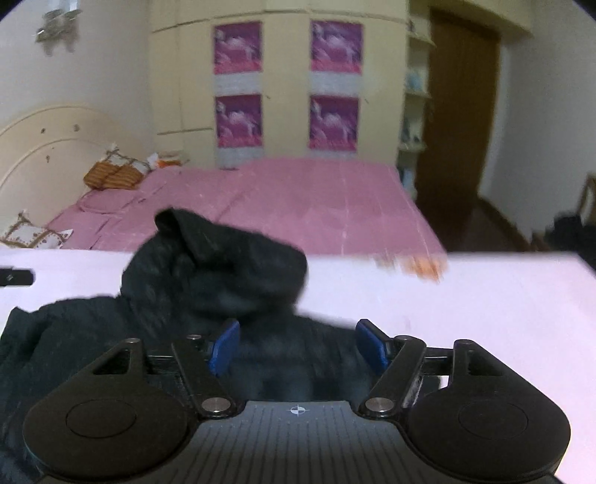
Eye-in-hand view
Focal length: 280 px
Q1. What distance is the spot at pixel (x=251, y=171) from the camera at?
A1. 152.4cm.

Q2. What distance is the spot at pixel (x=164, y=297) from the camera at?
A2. 34.3cm.

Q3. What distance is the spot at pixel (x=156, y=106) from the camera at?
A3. 183.8cm.

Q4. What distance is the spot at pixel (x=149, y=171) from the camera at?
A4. 160.2cm.

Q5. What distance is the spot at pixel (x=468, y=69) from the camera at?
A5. 182.8cm.

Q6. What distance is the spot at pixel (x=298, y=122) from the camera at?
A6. 196.7cm.

